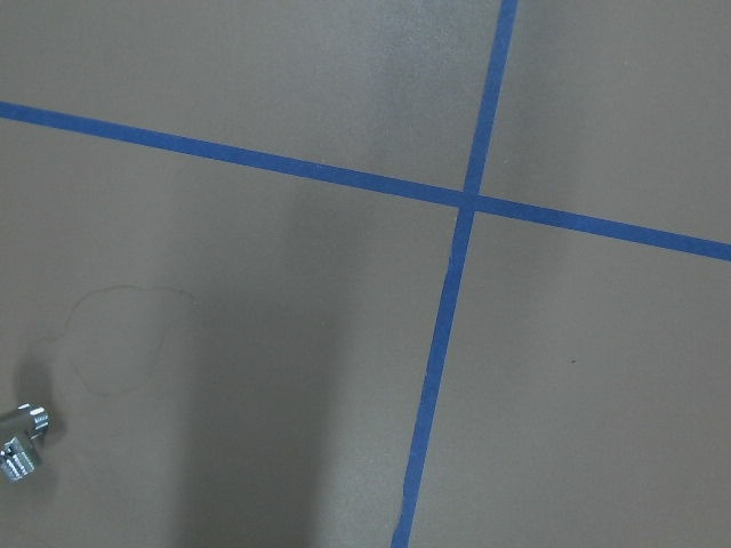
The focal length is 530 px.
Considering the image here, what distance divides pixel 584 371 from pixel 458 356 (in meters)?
0.077

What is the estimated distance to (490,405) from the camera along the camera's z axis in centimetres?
32.2

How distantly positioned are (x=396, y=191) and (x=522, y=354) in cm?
12.7

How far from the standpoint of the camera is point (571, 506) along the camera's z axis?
0.320 meters

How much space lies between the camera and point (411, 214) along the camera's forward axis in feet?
1.069

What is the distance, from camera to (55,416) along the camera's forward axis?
1.071 feet

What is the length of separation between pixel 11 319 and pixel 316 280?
0.192 meters

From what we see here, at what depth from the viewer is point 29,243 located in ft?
1.080

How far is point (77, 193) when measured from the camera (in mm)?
329

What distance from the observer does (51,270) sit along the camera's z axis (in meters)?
0.328

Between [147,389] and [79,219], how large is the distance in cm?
11.5

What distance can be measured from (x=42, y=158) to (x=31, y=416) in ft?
0.523

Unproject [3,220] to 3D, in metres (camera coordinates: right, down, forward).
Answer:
(-0.227, -0.032, 0.330)

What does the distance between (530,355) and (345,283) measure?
122mm

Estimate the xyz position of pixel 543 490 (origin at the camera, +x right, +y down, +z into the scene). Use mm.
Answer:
(108, 133, 321)

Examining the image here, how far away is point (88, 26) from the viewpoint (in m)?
0.331

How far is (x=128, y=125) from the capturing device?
33.0cm

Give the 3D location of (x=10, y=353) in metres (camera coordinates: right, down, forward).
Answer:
(-0.222, 0.051, 0.328)
